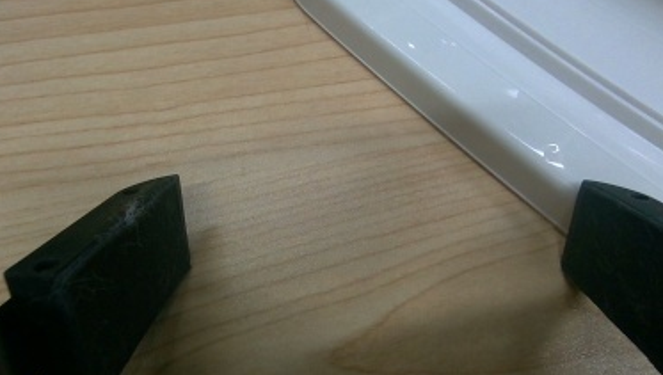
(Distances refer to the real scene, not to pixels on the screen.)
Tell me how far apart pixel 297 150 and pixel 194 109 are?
0.115 ft

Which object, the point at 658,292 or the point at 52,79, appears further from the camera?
the point at 52,79

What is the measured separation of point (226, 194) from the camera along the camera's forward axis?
10.6 cm

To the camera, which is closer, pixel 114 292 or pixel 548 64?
pixel 114 292

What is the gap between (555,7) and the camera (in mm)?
130

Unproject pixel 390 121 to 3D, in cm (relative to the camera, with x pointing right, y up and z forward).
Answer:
(1.7, 2.0, 11.4)

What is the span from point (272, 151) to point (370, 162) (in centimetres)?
2.8

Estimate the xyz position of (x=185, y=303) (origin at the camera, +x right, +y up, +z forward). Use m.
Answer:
(-0.035, -0.028, 0.095)

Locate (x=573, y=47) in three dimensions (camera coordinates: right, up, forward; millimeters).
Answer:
(79, 46, 123)

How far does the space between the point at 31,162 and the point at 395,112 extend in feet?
0.349

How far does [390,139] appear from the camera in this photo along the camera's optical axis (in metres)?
0.112

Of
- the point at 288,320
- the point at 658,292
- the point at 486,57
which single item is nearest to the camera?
the point at 658,292

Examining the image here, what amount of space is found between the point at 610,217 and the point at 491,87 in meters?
0.053

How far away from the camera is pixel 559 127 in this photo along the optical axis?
0.089 metres

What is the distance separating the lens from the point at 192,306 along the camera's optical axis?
95 mm

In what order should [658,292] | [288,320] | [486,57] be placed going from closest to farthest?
[658,292] → [288,320] → [486,57]

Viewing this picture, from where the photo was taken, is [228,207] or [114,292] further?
[228,207]

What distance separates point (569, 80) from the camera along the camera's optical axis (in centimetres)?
11.5

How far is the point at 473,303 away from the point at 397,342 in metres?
0.021

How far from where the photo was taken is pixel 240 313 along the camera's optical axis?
94 mm

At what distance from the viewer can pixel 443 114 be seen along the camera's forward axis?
0.110 m

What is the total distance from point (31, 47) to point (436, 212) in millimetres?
141

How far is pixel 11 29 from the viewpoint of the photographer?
0.132 meters
